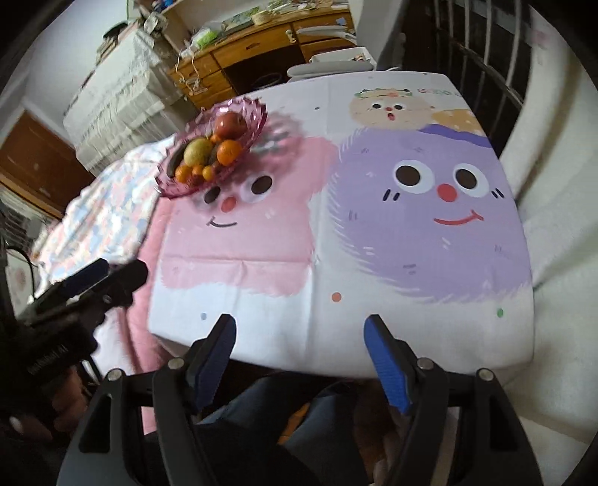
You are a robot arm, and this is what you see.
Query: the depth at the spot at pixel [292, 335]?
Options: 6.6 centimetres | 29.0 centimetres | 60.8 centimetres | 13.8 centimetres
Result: 29.0 centimetres
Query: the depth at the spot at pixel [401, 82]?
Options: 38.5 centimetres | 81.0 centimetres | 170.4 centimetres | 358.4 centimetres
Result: 38.5 centimetres
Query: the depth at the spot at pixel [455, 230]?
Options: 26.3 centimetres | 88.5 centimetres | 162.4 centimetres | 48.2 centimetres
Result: 26.3 centimetres
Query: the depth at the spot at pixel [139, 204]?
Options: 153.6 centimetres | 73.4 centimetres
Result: 73.4 centimetres
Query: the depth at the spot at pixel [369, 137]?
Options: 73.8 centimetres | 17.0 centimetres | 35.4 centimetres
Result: 35.4 centimetres
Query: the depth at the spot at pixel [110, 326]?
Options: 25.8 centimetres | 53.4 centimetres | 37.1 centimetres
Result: 53.4 centimetres
